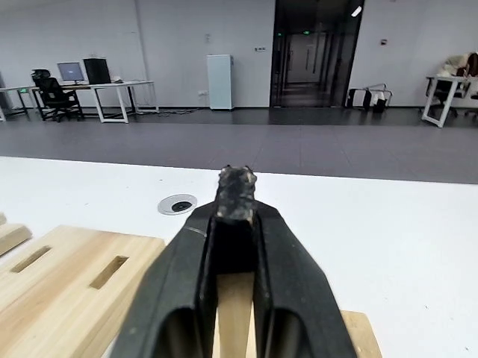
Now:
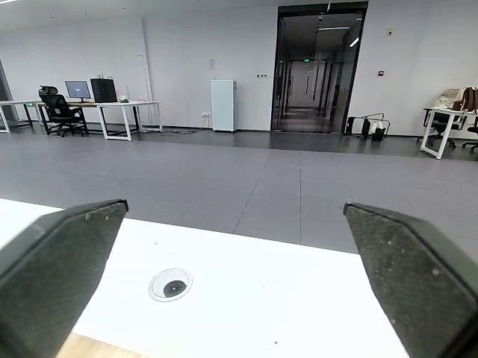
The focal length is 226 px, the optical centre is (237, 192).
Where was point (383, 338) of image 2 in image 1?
[375, 230]
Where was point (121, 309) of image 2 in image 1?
[133, 220]
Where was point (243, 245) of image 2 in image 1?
hidden
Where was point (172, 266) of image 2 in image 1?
[178, 193]
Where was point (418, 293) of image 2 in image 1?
on the gripper
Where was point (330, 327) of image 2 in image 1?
[326, 225]
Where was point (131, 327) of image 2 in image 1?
[144, 230]
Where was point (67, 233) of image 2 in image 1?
on the gripper
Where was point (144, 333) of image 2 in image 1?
[156, 234]
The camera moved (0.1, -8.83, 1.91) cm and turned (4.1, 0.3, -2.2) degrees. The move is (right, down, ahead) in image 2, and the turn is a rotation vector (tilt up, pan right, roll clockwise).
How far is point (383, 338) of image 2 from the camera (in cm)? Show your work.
In image 1: (375, 230)
Lens distortion: small
Corrected for the turn = (375, 230) rotated by (-4.1, -0.3, 2.2) degrees = (374, 252)
Parallax in y = 252 − 338 = -86 px
Pixels from centre = 252 − 192 = 60 px
Depth = (focal length × move down − pixels from centre × move ahead) ÷ parallax = (226 × (-8.83) − 60 × 1.91) ÷ (-86) = (-1995.58 − 114.6) ÷ (-86) = -2110.18 ÷ (-86) = 24.5 cm
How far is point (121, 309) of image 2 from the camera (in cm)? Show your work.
In image 1: (133, 220)
Lens distortion: small
Corrected for the turn = (133, 220) rotated by (-4.1, -0.3, 2.2) degrees = (129, 233)
Parallax in y = 233 − 309 = -76 px
Pixels from centre = 233 − 192 = 41 px
Depth = (focal length × move down − pixels from centre × move ahead) ÷ parallax = (226 × (-8.83) − 41 × 1.91) ÷ (-76) = (-1995.58 − 78.31) ÷ (-76) = -2073.89 ÷ (-76) = 27.3 cm
